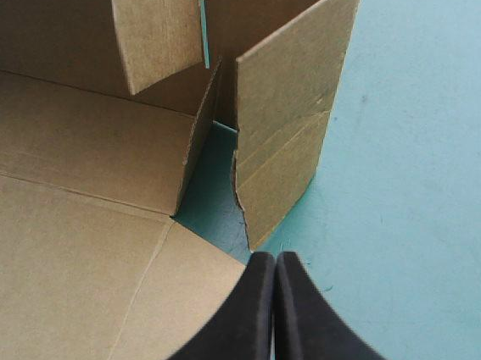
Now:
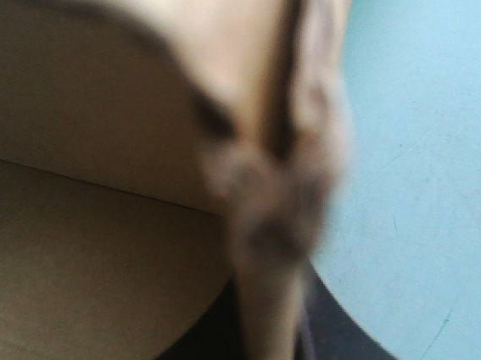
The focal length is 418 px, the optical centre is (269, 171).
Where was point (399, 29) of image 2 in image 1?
out of view
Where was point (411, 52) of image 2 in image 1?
out of view
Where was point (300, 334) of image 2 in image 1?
on the gripper
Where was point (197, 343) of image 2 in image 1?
on the gripper
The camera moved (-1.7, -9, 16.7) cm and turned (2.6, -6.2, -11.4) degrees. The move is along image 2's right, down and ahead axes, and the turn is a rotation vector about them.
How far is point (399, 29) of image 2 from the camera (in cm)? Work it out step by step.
In image 1: out of view, so can't triangulate
Depth ~ 32.2 cm
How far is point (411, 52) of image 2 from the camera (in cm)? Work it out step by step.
In image 1: out of view, so can't triangulate
Depth ~ 30.9 cm
